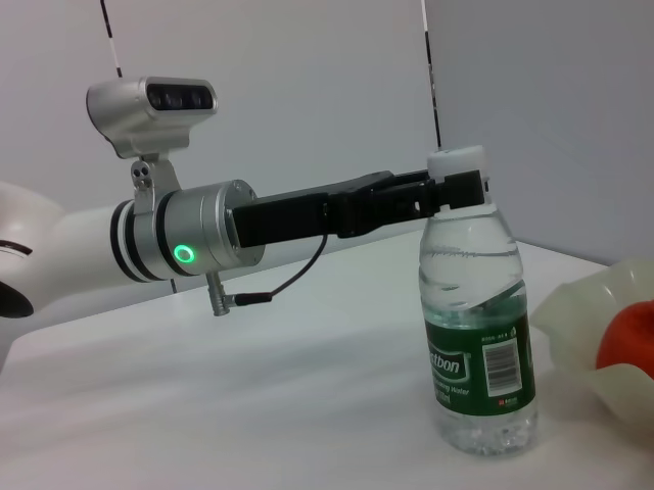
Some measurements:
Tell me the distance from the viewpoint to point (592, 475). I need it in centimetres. Estimated at 33.9 centimetres.
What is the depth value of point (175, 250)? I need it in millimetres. 389 millimetres or so.
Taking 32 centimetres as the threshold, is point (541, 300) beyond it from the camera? Yes.
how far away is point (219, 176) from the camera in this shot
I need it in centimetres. It's about 82.6 centimetres away.
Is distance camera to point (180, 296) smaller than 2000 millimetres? Yes.
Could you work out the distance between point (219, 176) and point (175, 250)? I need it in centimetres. It's about 45.0 centimetres.
